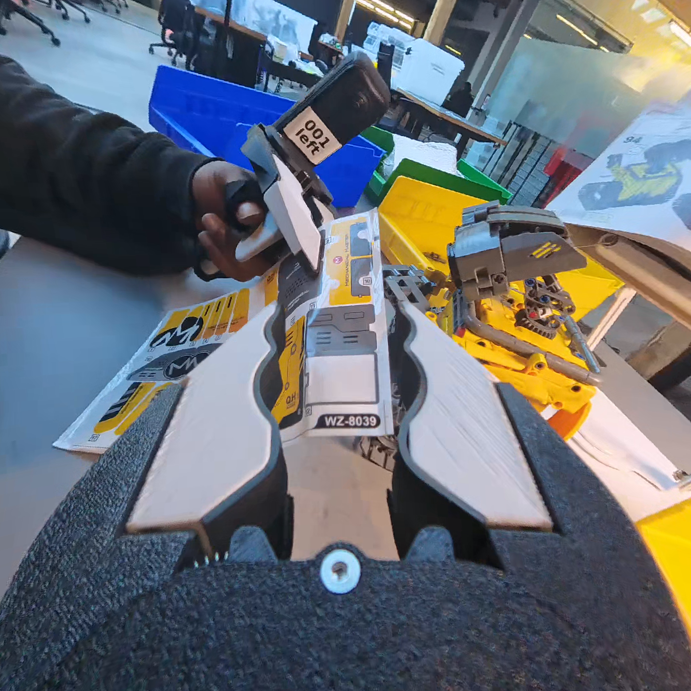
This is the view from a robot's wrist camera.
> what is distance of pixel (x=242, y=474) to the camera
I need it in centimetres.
Approximately 7.0 cm.
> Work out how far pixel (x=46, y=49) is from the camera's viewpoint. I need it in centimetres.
Approximately 296.7 cm.
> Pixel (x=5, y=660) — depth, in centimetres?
Approximately 4.7 cm.
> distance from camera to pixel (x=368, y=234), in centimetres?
Approximately 19.7 cm.
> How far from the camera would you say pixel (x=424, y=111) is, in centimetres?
Approximately 322.3 cm.
